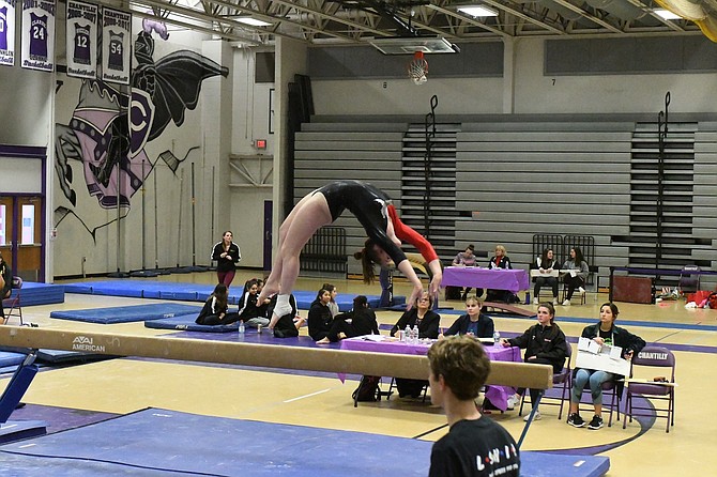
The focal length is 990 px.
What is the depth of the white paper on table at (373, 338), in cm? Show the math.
Opposite edges: (358, 338), (384, 339)
Physical span ~ 28.0 cm
Span in the image = sqrt((384 - 358)**2 + (339 - 338)**2) = 26 px
Distance = focal length * physical span / span in the image = 990 * 28.0 / 26 = 1066.2 cm
